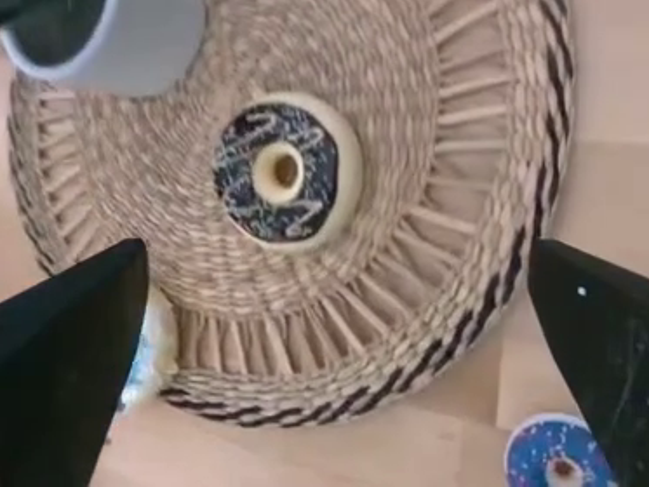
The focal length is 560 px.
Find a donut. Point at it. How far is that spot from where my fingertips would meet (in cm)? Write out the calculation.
Where the fingertips would meet: at (352, 265), depth ≈ 10.9 cm
Donut: at (289, 148), depth ≈ 28.7 cm
Ahead = object depth - fingertip depth = 28.7 - 10.9 = 17.8 cm
Right of the fingertips ≈ -1.5 cm
Down from the fingertips ≈ -3.0 cm
Total distance = √(ahead² + right² + down²) = √(17.8² + (-1.5)² + (-3.0)²) = 18.1 cm
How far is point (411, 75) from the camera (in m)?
0.290
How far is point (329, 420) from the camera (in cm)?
29.8
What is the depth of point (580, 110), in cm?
25.8
